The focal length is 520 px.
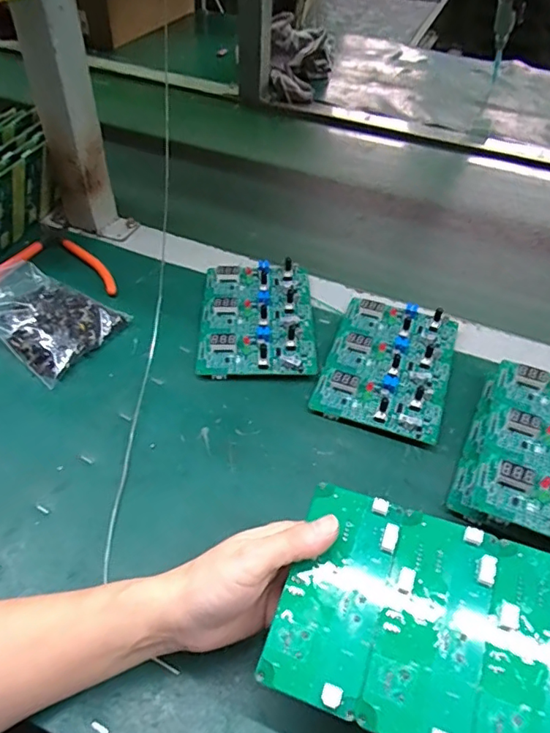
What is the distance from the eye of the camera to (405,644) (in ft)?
0.831

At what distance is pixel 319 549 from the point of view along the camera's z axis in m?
0.266

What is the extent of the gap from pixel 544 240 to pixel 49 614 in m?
0.647

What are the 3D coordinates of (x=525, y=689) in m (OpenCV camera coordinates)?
(0.115, 0.149, 0.237)

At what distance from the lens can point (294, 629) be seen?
0.260m

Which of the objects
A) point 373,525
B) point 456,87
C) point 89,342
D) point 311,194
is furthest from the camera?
point 456,87

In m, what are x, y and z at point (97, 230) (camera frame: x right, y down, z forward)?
(-0.204, -0.157, 0.594)

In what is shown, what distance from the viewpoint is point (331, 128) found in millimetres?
811

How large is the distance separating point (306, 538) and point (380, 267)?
1.332 ft

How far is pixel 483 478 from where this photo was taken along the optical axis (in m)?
0.365

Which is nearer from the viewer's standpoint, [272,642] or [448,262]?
[272,642]

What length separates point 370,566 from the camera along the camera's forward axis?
0.275 m

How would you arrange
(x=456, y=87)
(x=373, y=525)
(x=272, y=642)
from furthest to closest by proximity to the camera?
(x=456, y=87), (x=373, y=525), (x=272, y=642)

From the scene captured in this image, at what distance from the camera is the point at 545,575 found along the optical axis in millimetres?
264

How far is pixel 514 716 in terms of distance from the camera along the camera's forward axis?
0.233m

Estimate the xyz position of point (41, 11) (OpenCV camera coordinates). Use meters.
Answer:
(-0.195, -0.296, 0.430)

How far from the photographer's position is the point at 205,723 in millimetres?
289

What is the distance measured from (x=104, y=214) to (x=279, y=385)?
30.6cm

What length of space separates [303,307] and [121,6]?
33.37 inches

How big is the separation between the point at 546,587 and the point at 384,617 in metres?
0.083

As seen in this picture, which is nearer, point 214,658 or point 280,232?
point 214,658

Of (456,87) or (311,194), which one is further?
(456,87)

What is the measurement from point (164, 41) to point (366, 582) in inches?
45.15
